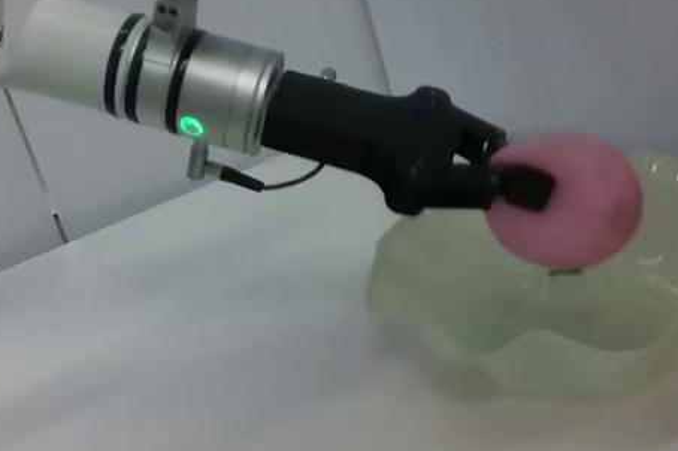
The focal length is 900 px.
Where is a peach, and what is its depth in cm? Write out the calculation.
Pixel: (577, 199)
Endpoints: (565, 133), (565, 269)
Size in the image = 269 - 133 = 136 px
Real size ≈ 6.4 cm
Depth = focal length * real size / size in the image = 900 * 6.4 / 136 = 42.4 cm
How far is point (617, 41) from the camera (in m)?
0.632
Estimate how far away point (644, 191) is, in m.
0.546
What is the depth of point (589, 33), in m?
0.654
